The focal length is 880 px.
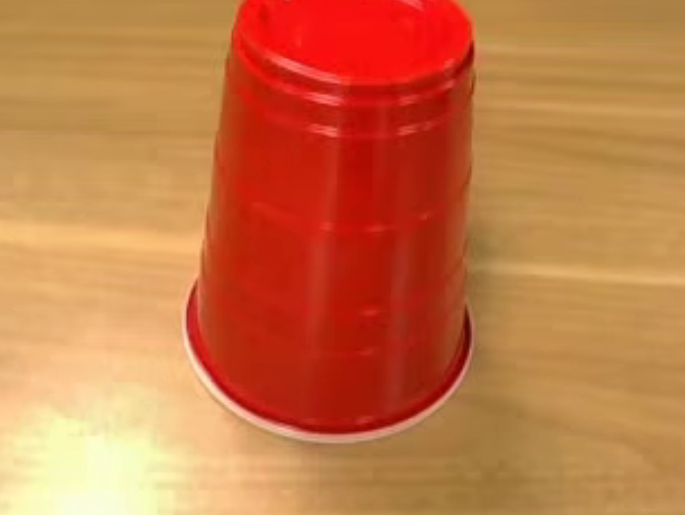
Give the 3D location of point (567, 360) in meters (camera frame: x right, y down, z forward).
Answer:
(0.073, 0.033, 0.296)

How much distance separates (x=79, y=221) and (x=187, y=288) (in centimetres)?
5.4

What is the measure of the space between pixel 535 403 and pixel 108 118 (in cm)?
21.1

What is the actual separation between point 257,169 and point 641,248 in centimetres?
17.9

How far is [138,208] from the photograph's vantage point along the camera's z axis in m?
0.33

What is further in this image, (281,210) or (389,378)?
(389,378)

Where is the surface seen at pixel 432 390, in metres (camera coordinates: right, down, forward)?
(0.027, 0.040, 0.274)

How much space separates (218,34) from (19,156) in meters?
0.13

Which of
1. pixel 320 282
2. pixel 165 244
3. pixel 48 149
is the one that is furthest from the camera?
pixel 48 149

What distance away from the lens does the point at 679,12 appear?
0.48 meters

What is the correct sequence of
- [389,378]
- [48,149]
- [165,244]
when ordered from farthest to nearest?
[48,149] > [165,244] > [389,378]

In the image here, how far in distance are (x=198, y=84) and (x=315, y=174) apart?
0.647 feet

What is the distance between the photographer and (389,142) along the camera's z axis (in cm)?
21.2

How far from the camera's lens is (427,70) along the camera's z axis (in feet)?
0.68

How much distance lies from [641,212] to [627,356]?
7.8cm

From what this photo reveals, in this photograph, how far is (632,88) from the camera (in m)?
0.42

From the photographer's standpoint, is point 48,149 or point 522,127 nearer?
point 48,149

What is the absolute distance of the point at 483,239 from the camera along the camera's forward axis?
1.097ft

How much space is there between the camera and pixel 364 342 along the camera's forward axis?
24.8 cm

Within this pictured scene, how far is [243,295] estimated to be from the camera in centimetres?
24.9

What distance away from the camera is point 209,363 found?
0.910 ft

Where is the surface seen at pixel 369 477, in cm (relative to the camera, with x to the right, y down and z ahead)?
(0.7, 6.2, 25.9)

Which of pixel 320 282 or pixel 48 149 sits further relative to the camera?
pixel 48 149
